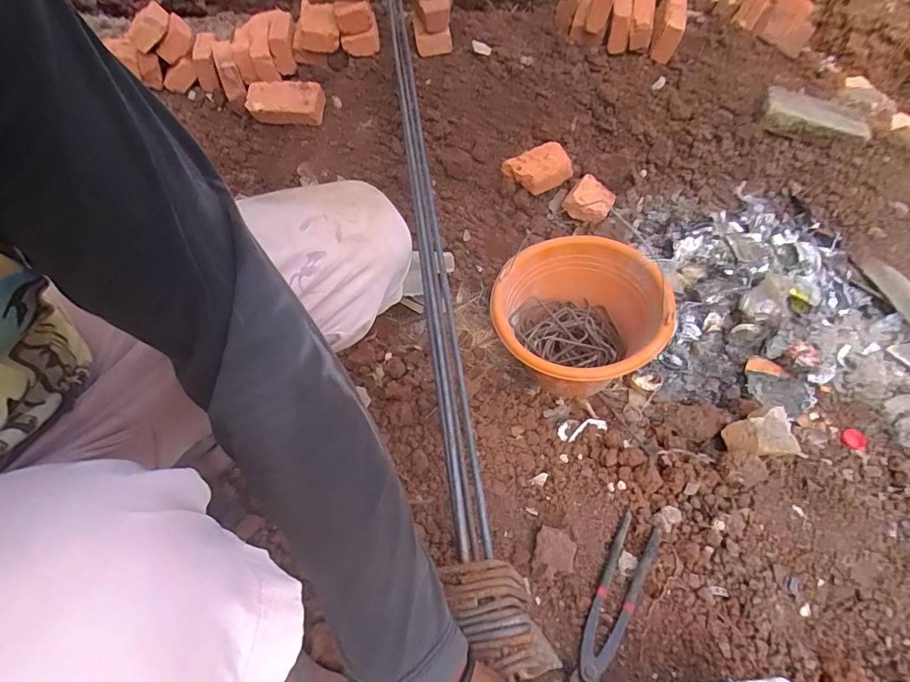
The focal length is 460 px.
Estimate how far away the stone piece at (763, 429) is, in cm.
66.8
